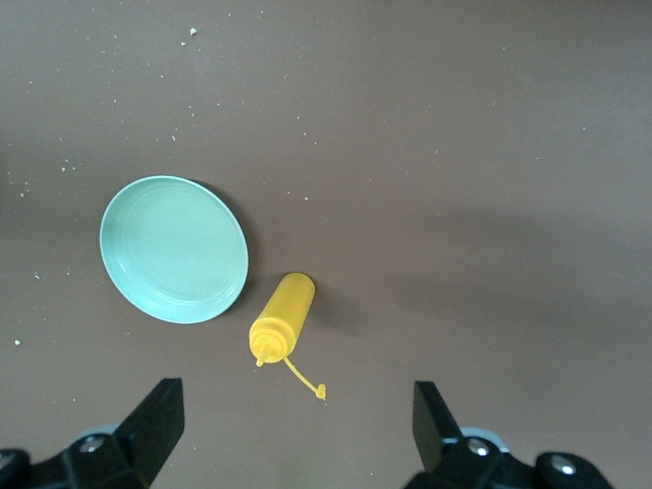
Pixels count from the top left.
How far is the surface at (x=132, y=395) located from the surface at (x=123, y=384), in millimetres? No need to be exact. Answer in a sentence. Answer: Measured point to point, the surface at (x=132, y=395) and the surface at (x=123, y=384) are 23 mm apart.
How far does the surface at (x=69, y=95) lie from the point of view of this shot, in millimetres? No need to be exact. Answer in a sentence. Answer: The distance from the camera to the surface at (x=69, y=95) is 481 mm.
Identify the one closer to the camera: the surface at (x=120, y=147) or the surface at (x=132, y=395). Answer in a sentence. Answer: Weighing the surface at (x=120, y=147) against the surface at (x=132, y=395) for camera distance, the nearer is the surface at (x=120, y=147).
